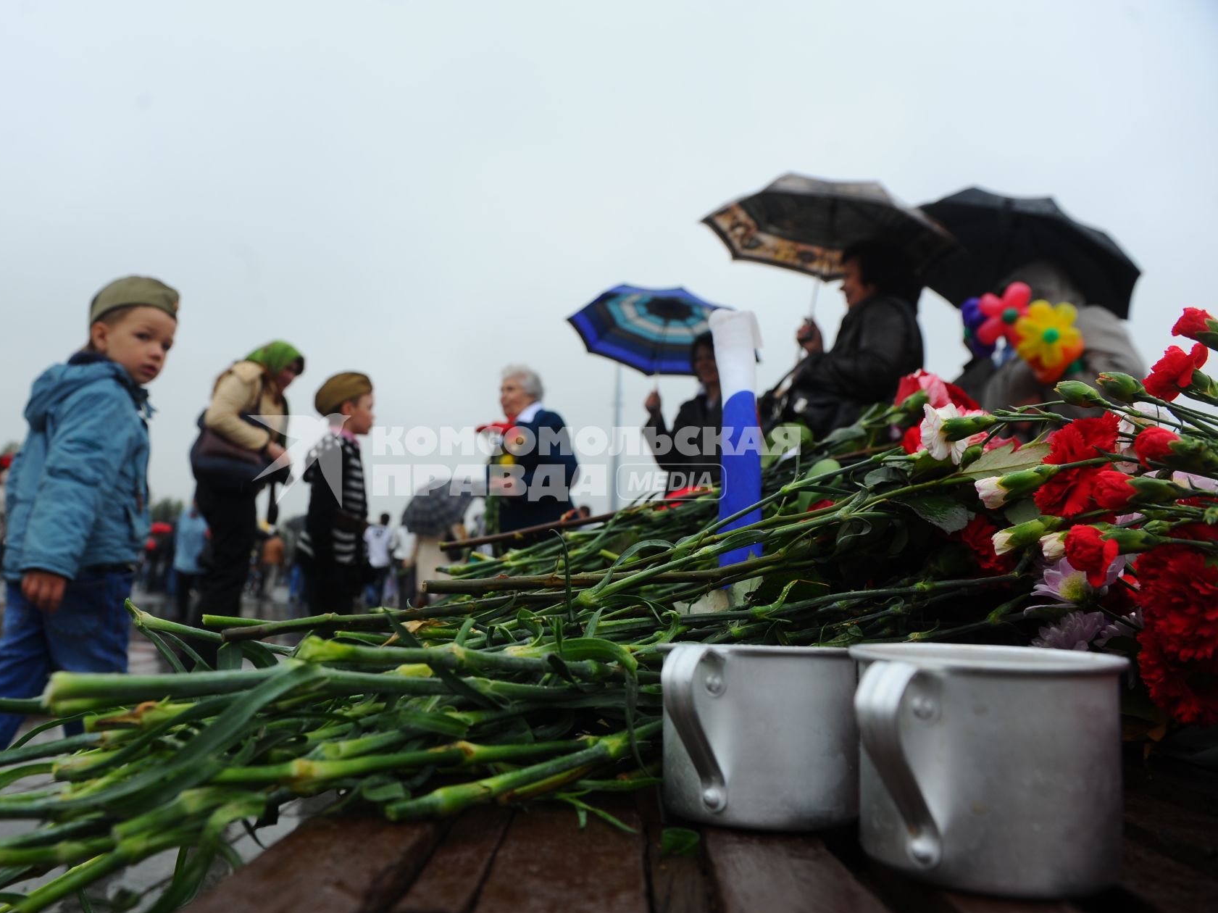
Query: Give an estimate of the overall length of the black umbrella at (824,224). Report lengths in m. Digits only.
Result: 1.05
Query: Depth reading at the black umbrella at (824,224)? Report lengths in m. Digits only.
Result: 4.88
